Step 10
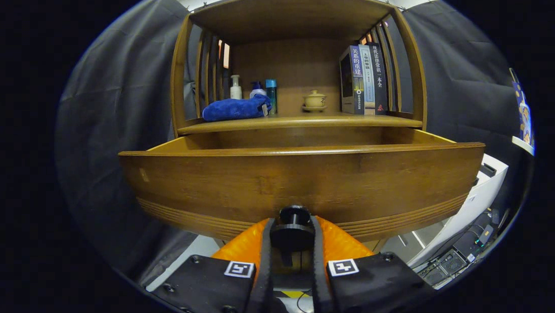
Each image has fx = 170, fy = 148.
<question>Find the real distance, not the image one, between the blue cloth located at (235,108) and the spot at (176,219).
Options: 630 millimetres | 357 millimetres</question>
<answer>357 millimetres</answer>
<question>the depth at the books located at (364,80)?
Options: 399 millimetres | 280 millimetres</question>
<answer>399 millimetres</answer>
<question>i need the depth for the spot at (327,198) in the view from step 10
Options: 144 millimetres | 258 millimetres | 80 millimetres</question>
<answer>144 millimetres</answer>
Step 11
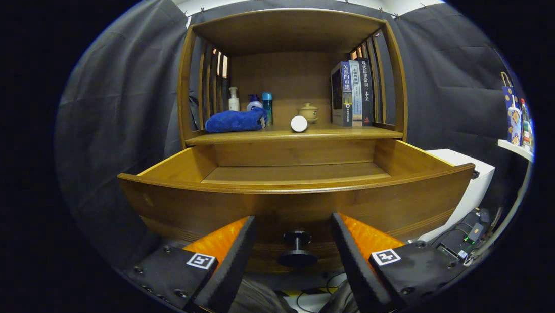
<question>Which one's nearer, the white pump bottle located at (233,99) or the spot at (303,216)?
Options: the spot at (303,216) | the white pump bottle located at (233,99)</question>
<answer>the spot at (303,216)</answer>
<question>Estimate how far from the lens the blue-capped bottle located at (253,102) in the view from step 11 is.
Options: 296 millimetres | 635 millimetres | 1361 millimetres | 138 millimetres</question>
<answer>635 millimetres</answer>
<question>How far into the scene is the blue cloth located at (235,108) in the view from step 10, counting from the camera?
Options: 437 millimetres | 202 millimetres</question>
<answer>437 millimetres</answer>
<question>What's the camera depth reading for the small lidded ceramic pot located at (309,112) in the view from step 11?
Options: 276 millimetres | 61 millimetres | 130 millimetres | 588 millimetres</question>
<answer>588 millimetres</answer>
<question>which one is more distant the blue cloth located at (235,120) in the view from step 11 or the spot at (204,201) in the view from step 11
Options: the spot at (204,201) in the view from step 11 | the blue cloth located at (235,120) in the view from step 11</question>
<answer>the blue cloth located at (235,120) in the view from step 11</answer>
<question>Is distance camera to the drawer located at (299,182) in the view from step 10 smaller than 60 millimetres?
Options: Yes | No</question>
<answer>No</answer>
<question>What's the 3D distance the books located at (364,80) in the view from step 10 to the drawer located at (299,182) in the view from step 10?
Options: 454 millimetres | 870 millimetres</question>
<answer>454 millimetres</answer>
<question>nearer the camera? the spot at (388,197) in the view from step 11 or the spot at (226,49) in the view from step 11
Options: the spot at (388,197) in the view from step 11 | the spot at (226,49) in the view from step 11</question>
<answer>the spot at (388,197) in the view from step 11</answer>
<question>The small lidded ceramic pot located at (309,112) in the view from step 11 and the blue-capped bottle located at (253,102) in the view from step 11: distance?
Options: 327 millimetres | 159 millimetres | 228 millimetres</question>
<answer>228 millimetres</answer>
